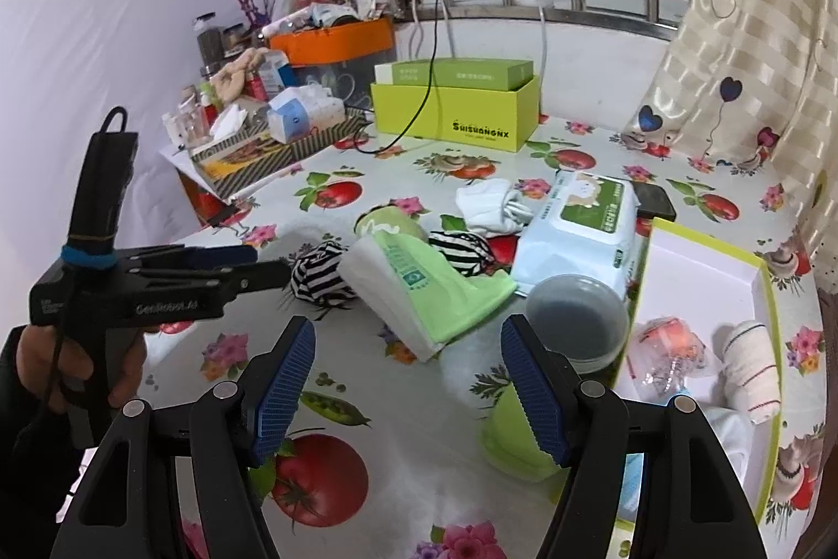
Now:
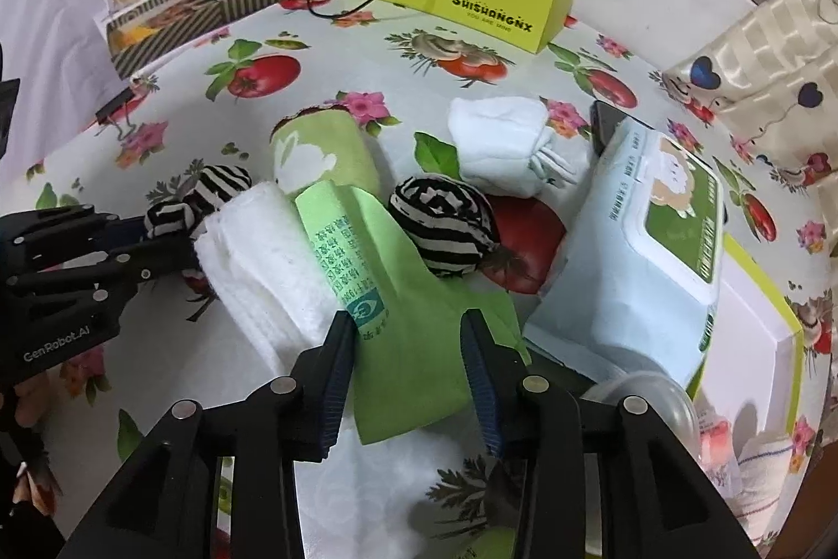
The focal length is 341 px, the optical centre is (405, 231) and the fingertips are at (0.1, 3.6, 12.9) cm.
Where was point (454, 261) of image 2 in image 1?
[465, 261]
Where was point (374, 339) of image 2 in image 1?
[421, 289]
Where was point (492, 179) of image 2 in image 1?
[484, 226]
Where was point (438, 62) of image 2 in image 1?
[449, 172]
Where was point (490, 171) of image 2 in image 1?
[481, 221]
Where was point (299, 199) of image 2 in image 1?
[376, 238]
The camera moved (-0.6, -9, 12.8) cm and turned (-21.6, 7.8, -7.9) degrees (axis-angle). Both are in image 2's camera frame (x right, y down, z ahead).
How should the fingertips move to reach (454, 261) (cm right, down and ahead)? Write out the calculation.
Match in image 1: (465, 261)
Lens distortion: small
Without the rotation = (465, 261) rotated by (21.6, -7.8, 7.9) degrees = (423, 135)
Disparity in y = 135 - 261 = -126 px
Pixels from centre = 135 - 231 = -96 px
Depth = (focal length * move down - pixels from centre * move ahead) / disparity = (341 * (-9) - (-96) * 12.8) / (-126) = (-3069 - (-1228.8)) / (-126) = -1840.2 / (-126) = 14.6 cm
Right of the camera = (x - centre x) * depth / focal length = (454 - 405) * 14.6 / 341 = 2.1 cm
Down from the camera = (y - centre y) * depth / focal length = (261 - 231) * 14.6 / 341 = 1.3 cm
From the fingertips = (right, down, depth) - fingertips = (2.1, 1.3, 14.6) - (0.1, 3.6, 12.9) = (2.0, -2.3, 1.7) cm
Between the fingers? no
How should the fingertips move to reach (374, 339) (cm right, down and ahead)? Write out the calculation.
Match in image 1: (421, 289)
Lens distortion: small
Without the rotation = (421, 289) rotated by (21.6, -7.8, 7.9) degrees = (375, 157)
Disparity in y = 157 - 339 = -182 px
Pixels from centre = 157 - 231 = -74 px
Depth = (focal length * move down - pixels from centre * move ahead) / disparity = (341 * (-9) - (-74) * 12.8) / (-182) = (-3069 - (-947.2)) / (-182) = -2121.8 / (-182) = 11.7 cm
Right of the camera = (x - centre x) * depth / focal length = (374 - 405) * 11.7 / 341 = -1.1 cm
Down from the camera = (y - centre y) * depth / focal length = (339 - 231) * 11.7 / 341 = 3.7 cm
From the fingertips = (right, down, depth) - fingertips = (-1.1, 3.7, 11.7) - (0.1, 3.6, 12.9) = (-1.2, 0.1, -1.2) cm
Between the fingers? yes
